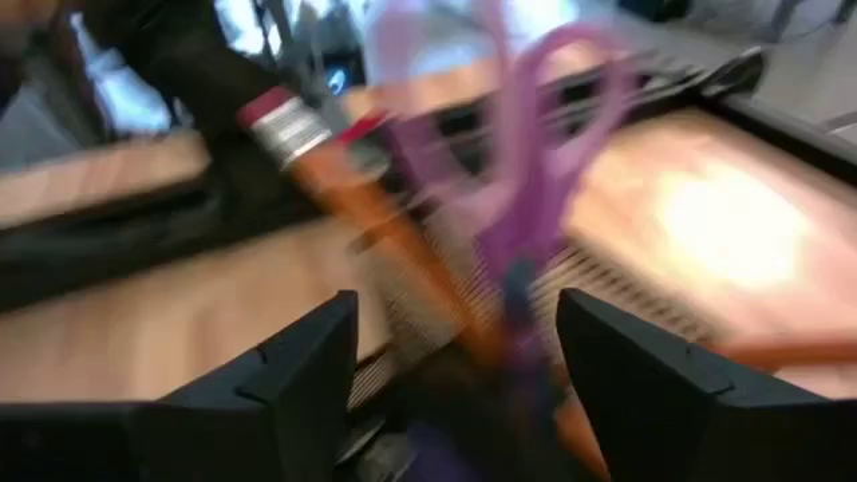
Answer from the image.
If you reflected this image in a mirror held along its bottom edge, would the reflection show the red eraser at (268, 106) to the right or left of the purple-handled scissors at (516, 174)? Left
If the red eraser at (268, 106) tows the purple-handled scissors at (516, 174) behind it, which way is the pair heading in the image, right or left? Left
